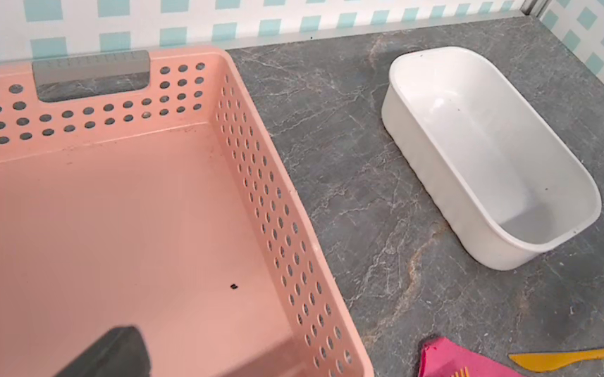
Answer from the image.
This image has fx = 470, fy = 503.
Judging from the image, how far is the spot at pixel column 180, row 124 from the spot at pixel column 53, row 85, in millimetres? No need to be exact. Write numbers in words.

one hundred five millimetres

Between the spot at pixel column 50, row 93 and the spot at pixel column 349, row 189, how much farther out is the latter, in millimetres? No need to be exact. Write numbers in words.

sixty-five millimetres

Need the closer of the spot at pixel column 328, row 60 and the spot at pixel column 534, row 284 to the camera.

the spot at pixel column 534, row 284

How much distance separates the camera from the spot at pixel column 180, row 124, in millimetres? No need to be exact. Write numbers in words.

four hundred sixty-nine millimetres

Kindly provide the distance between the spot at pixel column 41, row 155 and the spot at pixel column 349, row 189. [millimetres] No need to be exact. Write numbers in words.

two hundred sixty-six millimetres

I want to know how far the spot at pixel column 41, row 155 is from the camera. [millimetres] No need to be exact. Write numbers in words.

four hundred twenty-eight millimetres

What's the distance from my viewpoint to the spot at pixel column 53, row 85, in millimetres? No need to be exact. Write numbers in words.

four hundred sixteen millimetres

